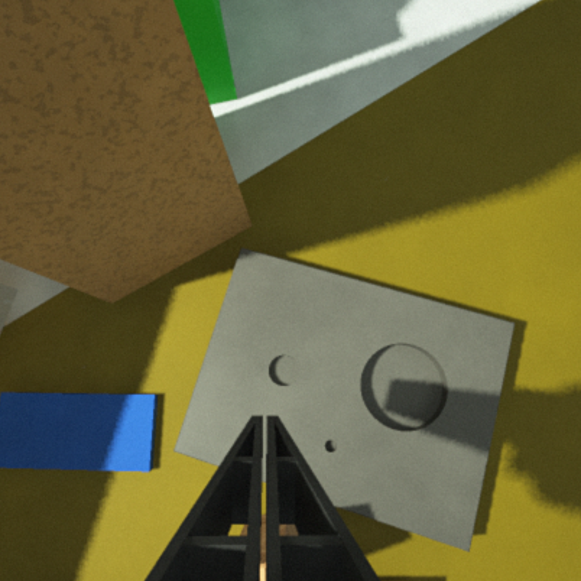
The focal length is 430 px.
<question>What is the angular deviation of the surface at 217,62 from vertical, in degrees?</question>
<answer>0</answer>
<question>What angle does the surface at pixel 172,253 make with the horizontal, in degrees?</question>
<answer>90</answer>
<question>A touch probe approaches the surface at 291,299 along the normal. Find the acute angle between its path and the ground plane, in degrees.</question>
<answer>90</answer>
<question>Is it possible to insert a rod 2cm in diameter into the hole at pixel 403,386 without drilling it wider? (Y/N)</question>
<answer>Y.</answer>
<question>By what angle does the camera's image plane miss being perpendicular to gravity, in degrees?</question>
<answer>12</answer>
